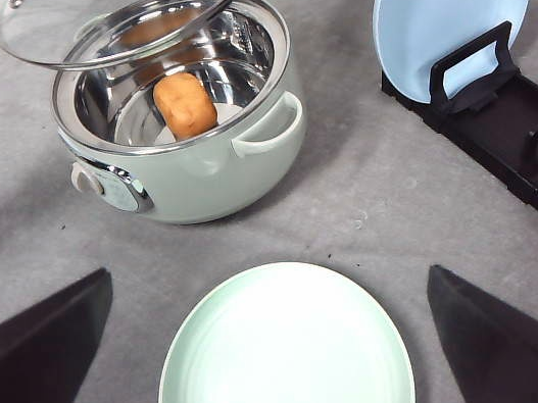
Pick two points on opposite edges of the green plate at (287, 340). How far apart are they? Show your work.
True span: about 18.8 cm
Edge pixels: (175, 339), (400, 339)
Apparent span = 400 - 175 = 225 px
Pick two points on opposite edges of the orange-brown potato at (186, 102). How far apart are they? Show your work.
True span: about 5.1 cm
Edge pixels: (164, 115), (207, 92)
Apparent span = sqrt((207 - 164)^2 + (115 - 92)^2) = 49 px
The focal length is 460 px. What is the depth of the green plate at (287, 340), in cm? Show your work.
Distance = focal length * true span / apparent span = 460 * 18.8 / 225 = 38.4 cm
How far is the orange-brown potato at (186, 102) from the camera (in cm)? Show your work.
Distance = focal length * true span / apparent span = 460 * 5.1 / 49 = 47.9 cm
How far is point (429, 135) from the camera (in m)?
0.51
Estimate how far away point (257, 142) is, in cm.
40.9
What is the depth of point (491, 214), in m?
0.44
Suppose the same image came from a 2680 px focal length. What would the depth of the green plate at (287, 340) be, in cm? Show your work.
Distance = focal length * true span / apparent span = 2680 * 18.8 / 225 = 223.9 cm
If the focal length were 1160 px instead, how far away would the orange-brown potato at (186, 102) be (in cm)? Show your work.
Distance = focal length * true span / apparent span = 1160 * 5.1 / 49 = 120.7 cm
